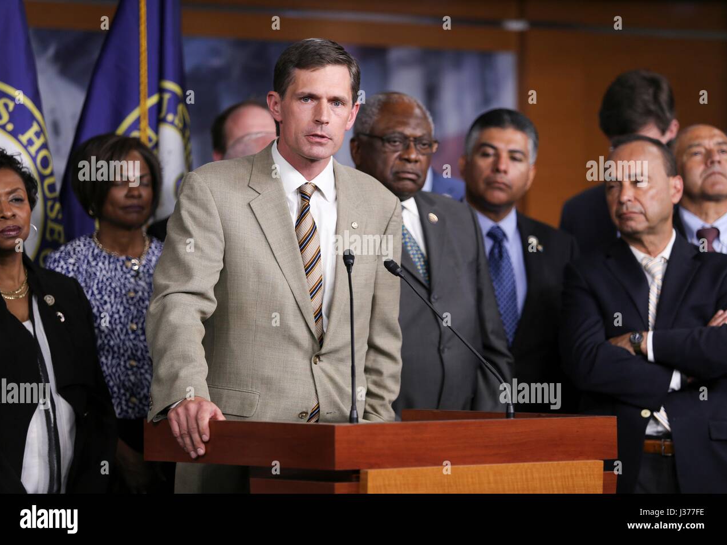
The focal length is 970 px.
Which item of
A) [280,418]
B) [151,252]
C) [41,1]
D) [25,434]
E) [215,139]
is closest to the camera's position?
[280,418]

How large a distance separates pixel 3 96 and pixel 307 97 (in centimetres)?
203

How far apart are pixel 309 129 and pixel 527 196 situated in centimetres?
499

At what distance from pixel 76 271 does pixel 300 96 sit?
1.45 metres

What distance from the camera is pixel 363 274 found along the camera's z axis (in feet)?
9.05

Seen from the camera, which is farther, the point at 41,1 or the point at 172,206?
the point at 41,1

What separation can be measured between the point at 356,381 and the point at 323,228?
46cm

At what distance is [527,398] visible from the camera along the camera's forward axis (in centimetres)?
379

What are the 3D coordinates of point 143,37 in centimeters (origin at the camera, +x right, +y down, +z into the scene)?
(-102, -109, 451)

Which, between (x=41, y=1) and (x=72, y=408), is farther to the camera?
(x=41, y=1)

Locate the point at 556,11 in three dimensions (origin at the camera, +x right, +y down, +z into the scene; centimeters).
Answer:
(150, -204, 756)

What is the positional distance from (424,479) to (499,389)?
1621mm

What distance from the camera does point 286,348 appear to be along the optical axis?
2611mm

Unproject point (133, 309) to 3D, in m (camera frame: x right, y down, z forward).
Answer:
(-0.87, 0.14, 3.66)

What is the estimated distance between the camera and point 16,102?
13.6 feet

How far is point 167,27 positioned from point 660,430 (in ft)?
9.34

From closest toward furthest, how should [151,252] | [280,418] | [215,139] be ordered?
[280,418] → [151,252] → [215,139]

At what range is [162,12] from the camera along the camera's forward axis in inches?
181

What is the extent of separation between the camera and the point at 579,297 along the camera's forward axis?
146 inches

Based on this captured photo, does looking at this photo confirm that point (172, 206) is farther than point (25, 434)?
Yes

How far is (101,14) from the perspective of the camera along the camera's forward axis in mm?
6654

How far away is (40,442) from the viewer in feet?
10.5

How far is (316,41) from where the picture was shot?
2672 mm
